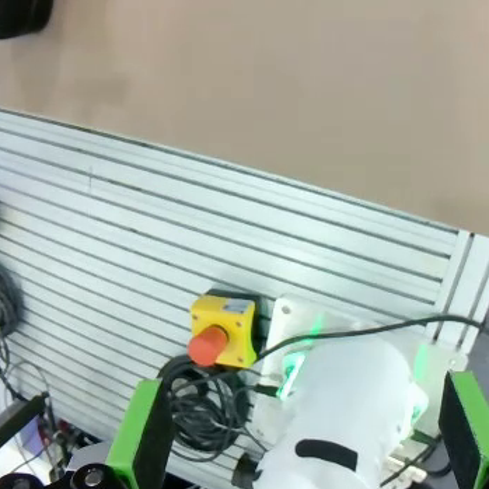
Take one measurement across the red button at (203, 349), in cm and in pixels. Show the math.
True size ≈ 4.8 cm
Edges: (196, 361), (218, 327)
Apparent size = √((218 - 196)² + (361 - 327)²) = 40 px
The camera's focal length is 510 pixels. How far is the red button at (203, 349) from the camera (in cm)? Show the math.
Depth = focal length × true size / apparent size = 510 × 4.8 / 40 = 61.2 cm
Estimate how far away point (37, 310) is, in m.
0.784
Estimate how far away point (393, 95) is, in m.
0.377
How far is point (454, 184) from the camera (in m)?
0.387
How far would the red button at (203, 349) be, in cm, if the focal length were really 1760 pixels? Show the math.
Depth = focal length × true size / apparent size = 1760 × 4.8 / 40 = 211.2 cm
